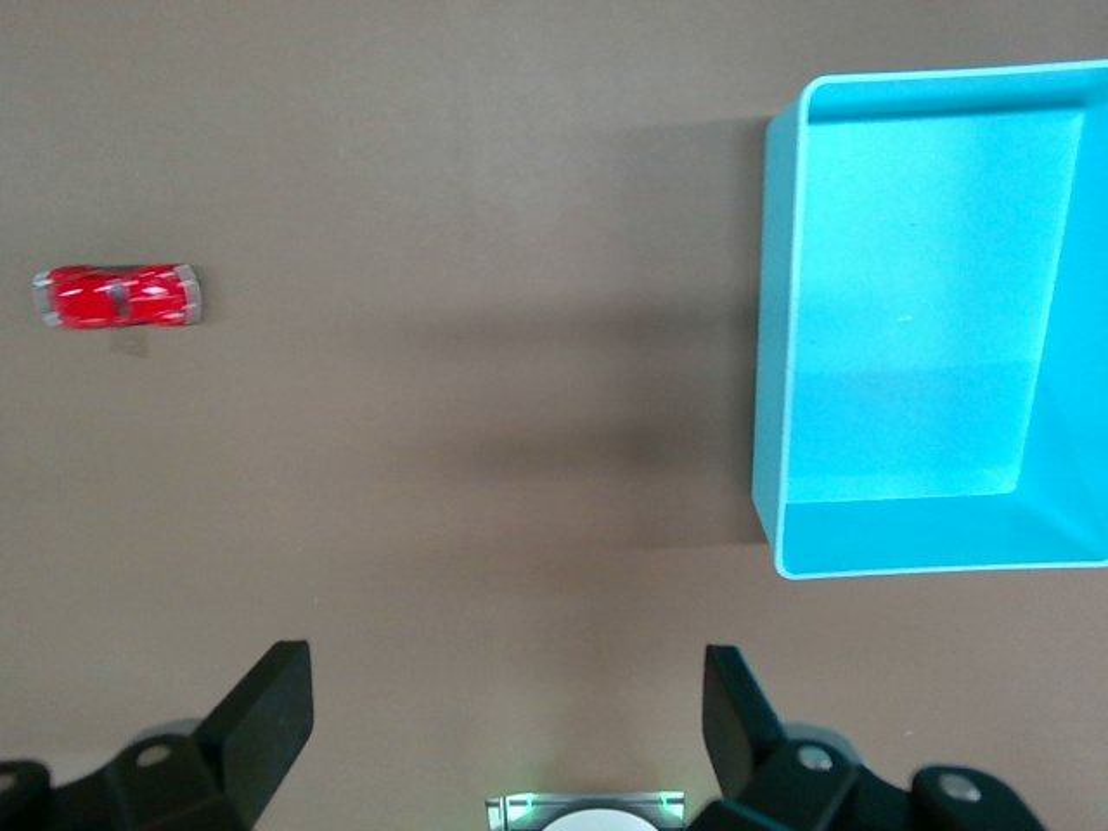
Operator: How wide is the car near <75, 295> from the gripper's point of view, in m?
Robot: 0.043 m
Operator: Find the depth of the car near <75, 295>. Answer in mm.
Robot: 486 mm
